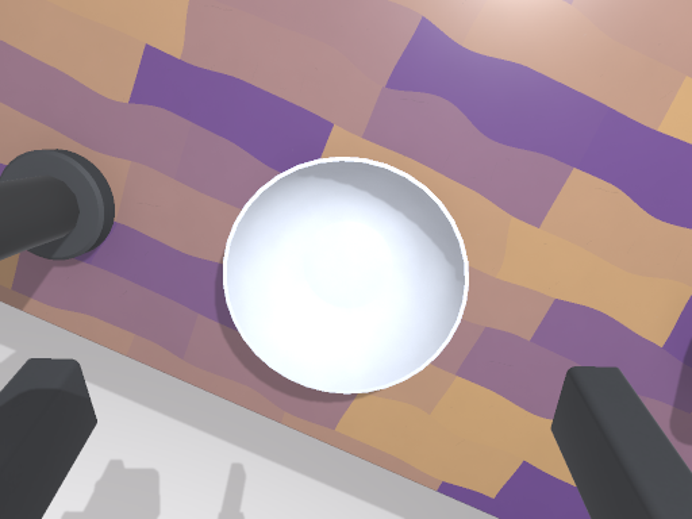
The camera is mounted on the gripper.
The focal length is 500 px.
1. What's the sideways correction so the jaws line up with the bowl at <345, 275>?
Right 0.2cm
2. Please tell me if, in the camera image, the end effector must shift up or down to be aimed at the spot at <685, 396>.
Down
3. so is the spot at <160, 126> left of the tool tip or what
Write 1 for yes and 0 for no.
1
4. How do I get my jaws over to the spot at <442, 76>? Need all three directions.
Right 7.5cm, up 2.0cm, forward 31.6cm
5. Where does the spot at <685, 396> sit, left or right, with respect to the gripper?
Right
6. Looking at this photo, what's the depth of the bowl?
Around 41.8cm
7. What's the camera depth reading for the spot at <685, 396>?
Around 42.9cm
